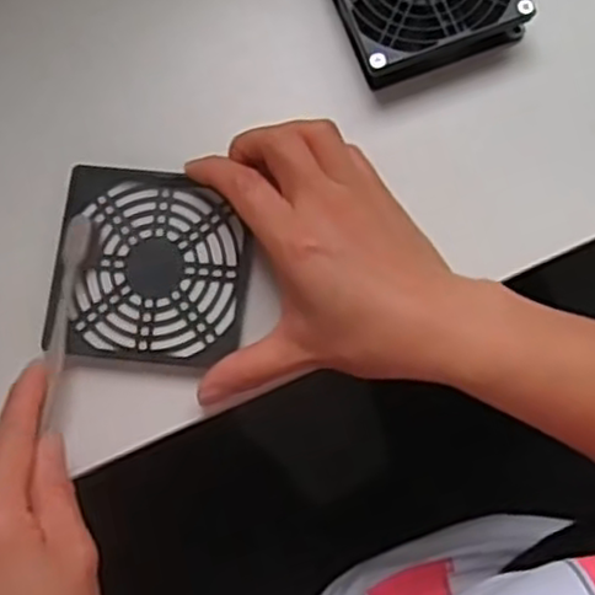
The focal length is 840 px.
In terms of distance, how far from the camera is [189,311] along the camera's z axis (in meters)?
0.43

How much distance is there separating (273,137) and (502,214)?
0.12 m

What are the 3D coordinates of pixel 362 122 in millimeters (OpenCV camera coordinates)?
(35, -95, 441)

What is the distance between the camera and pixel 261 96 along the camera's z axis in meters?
0.45

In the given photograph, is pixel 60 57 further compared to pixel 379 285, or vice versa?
pixel 60 57

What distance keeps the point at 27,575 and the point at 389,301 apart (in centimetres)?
18.4

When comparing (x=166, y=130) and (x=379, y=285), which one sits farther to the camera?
(x=166, y=130)

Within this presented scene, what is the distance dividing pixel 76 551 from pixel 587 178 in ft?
0.99

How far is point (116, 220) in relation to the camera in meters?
0.44

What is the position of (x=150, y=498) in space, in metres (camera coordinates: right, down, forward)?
(-0.115, 0.154, 0.691)

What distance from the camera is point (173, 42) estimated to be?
458 mm

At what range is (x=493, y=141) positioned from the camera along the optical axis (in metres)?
0.43

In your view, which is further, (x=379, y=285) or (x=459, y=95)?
(x=459, y=95)

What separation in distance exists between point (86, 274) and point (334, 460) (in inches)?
13.60

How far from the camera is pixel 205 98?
17.90 inches

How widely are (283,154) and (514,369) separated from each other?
0.480 ft

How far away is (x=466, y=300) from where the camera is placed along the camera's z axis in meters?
0.38

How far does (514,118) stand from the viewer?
1.429 feet

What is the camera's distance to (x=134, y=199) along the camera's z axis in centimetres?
44.0

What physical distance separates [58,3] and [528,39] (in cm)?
26.4

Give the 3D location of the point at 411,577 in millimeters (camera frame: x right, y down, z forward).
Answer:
(68, 161, 518)
